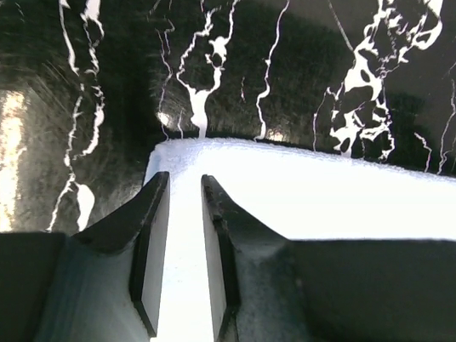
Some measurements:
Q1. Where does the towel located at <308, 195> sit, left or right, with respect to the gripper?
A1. right

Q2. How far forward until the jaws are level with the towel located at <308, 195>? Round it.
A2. about 0.02m

